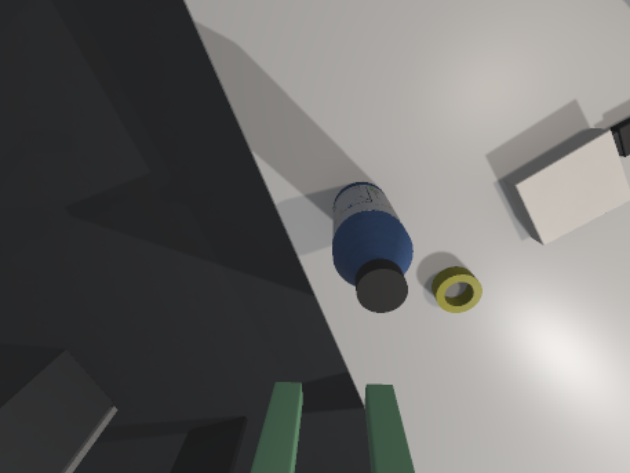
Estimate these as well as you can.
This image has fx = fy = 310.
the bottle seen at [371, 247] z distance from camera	7.7 in.
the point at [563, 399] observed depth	16.2 in.
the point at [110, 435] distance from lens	75.0 in.
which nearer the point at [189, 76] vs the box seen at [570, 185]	The box seen at [570, 185].
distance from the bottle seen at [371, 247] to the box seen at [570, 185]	8.9 in.
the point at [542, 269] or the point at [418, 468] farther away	The point at [418, 468].
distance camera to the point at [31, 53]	44.7 in.
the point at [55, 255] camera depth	56.8 in.
